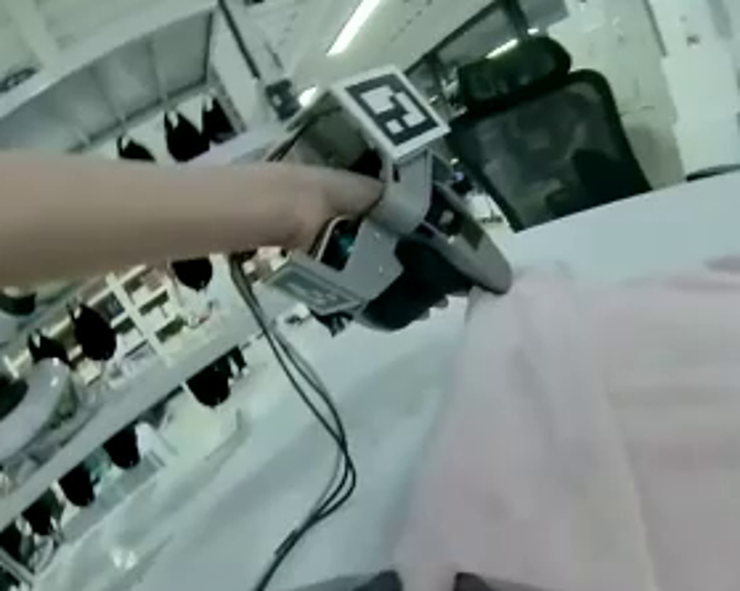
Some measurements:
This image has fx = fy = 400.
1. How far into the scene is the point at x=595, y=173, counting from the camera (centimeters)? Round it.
About 102cm.
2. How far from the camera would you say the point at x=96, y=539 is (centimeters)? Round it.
124cm, roughly.
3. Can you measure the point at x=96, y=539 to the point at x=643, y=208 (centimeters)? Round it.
I get 192cm.
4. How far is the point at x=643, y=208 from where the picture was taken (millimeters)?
I'd estimate 441mm.
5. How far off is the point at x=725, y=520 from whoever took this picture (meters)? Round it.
Looks like 0.09m.
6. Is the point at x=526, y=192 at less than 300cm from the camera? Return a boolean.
True
